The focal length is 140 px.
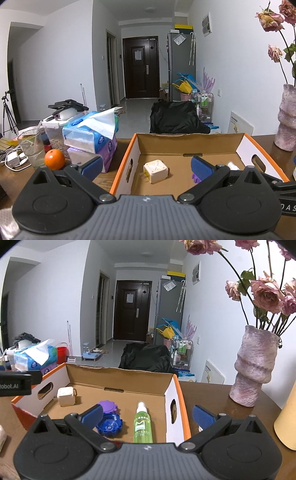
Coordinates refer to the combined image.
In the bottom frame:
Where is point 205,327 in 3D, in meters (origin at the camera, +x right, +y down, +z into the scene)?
(0.652, -0.529, 1.416)

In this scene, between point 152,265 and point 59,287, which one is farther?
point 152,265

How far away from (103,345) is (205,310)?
3011 millimetres

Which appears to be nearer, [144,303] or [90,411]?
[90,411]

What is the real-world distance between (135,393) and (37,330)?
3.236 metres

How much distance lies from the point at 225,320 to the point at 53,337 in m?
2.982

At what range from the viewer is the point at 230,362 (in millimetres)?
902

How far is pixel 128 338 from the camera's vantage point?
4.568 meters

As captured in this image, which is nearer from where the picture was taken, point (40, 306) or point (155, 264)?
point (40, 306)

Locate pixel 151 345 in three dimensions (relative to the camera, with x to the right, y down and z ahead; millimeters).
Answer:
(32, -297, 1473)

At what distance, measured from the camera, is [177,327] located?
7.564ft

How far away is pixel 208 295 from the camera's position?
1306mm

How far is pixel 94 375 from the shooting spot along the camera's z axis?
1.229ft

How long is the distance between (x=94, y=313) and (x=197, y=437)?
3445 millimetres

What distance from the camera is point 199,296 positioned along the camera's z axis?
1598 millimetres

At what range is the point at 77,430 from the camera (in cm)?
6.5

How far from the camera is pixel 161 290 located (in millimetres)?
2440
